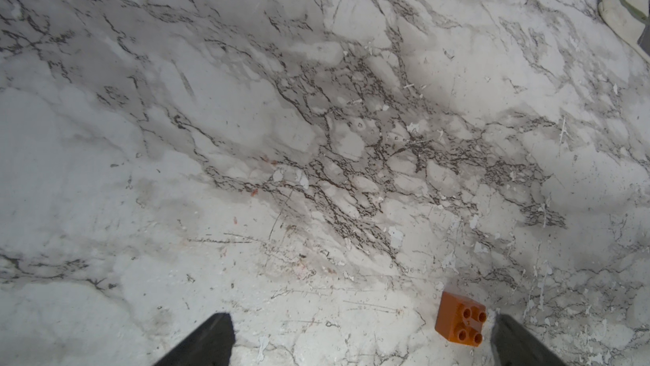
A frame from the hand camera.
| the orange brick measured width | 3.6 cm |
| depth of the orange brick | 21.5 cm |
